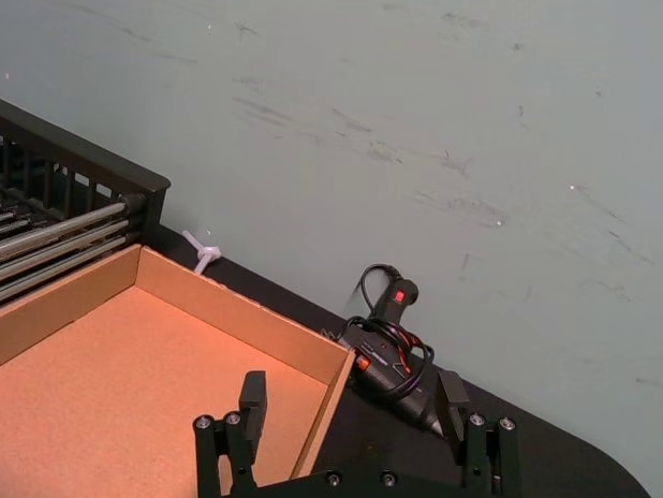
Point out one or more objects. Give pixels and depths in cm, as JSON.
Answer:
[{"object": "glue gun", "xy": [389, 353], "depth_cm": 33.9}]

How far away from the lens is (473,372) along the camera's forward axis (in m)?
0.415

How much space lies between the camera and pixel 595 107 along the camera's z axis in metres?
0.314

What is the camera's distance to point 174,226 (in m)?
0.475

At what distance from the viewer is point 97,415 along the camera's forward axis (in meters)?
0.249

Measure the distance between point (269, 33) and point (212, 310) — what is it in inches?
9.67

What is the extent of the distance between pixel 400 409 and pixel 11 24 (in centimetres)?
55.9

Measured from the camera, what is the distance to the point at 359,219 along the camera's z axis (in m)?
0.402

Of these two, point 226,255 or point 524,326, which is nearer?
point 524,326

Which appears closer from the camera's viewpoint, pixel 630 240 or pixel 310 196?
pixel 630 240

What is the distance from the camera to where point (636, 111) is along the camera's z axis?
0.307 meters

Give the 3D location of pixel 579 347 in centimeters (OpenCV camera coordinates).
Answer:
(22.4, 8.9, 37.4)

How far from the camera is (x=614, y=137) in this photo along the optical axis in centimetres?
31.6

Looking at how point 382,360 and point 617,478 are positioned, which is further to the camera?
point 617,478

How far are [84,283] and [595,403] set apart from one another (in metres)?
0.448

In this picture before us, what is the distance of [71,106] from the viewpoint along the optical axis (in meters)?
0.470

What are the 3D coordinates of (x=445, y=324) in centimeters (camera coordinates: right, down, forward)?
(11.1, 7.4, 40.8)

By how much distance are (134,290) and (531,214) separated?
34.1 cm
